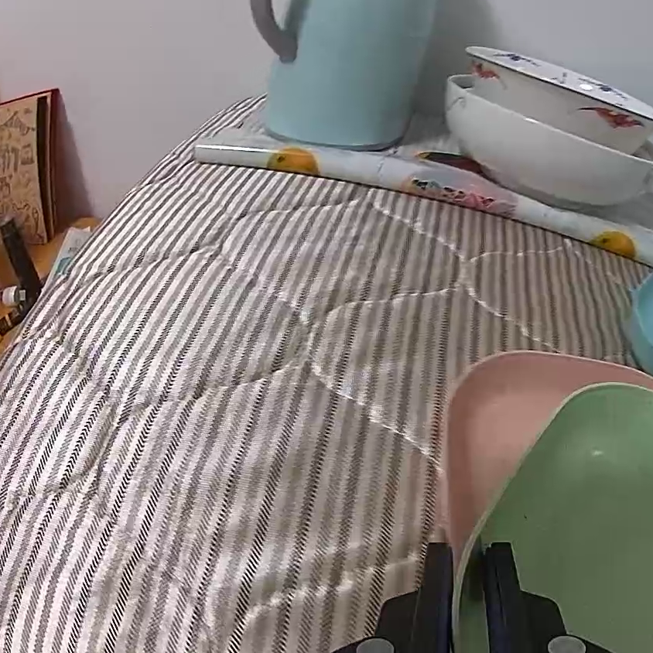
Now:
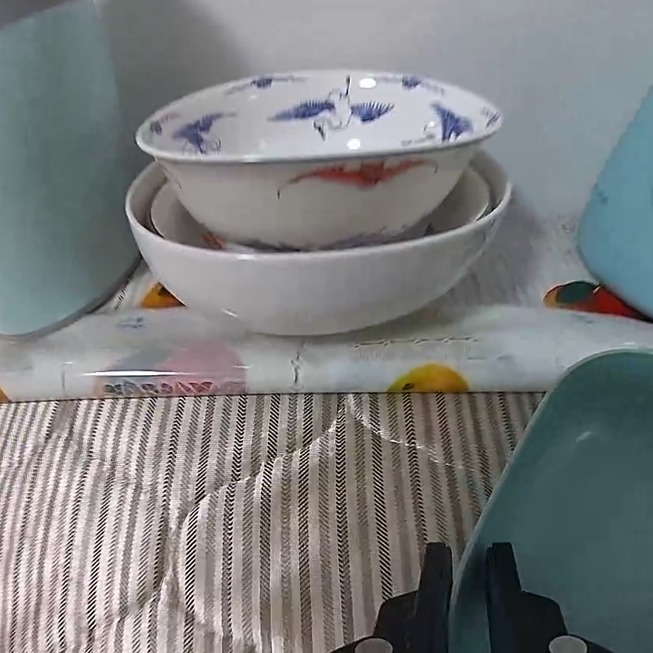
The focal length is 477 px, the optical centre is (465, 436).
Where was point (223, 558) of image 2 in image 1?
[498, 283]
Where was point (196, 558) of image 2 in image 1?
[479, 278]
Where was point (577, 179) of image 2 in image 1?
out of view
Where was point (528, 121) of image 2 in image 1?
out of view
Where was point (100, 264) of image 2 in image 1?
[389, 124]
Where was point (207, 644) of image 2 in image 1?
[486, 319]
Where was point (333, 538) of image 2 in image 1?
[564, 294]
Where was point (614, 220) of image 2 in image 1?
out of view
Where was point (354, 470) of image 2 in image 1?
[573, 270]
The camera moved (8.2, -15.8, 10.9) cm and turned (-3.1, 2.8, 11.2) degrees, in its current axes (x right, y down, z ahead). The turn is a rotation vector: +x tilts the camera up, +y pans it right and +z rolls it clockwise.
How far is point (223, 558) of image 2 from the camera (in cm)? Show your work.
In image 1: (498, 283)
Lens distortion: too large to triangulate
Depth ≈ 16.6 cm
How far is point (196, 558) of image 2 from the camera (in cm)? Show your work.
In image 1: (479, 278)
Lens distortion: too large to triangulate
Depth ≈ 16.4 cm
